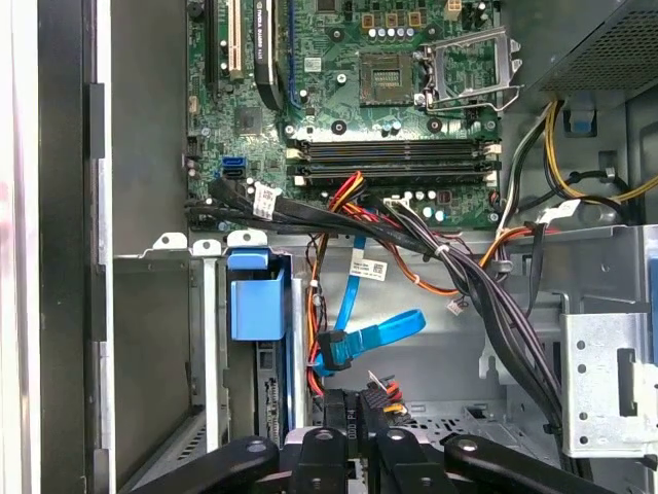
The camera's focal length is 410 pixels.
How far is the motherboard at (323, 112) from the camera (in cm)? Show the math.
Actual size ≈ 24.2 cm
Edge pixels: (188, 111), (496, 115)
Size in pixels = √((496 − 188)² + (115 − 111)²) = 308 px
Distance = focal length × actual size / size in pixels = 410 × 24.2 / 308 = 32.2 cm
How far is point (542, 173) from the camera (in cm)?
32.6
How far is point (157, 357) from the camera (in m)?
0.263
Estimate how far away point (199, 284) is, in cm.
33.5
